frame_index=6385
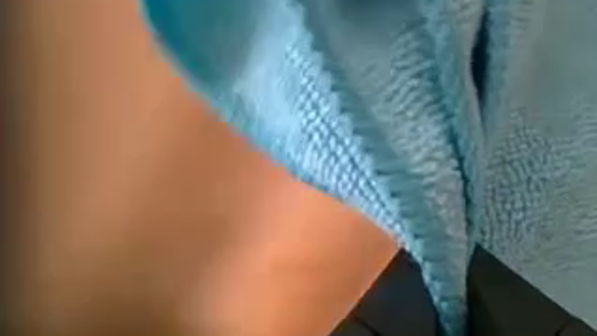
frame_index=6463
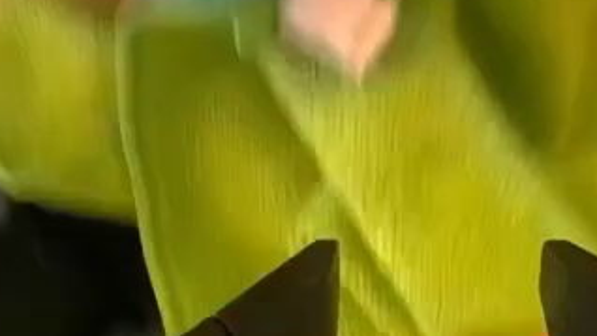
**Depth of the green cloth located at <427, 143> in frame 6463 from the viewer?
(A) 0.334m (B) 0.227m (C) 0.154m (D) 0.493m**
(C)

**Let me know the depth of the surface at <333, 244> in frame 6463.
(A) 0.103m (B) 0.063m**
(A)

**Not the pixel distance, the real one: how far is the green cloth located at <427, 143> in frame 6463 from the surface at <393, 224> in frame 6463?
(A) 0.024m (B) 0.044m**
(A)

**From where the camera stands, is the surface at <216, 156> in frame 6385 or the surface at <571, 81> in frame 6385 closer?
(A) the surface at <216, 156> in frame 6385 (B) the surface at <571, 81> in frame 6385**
(B)

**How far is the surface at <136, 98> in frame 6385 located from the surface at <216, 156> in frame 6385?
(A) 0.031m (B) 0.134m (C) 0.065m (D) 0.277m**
(A)

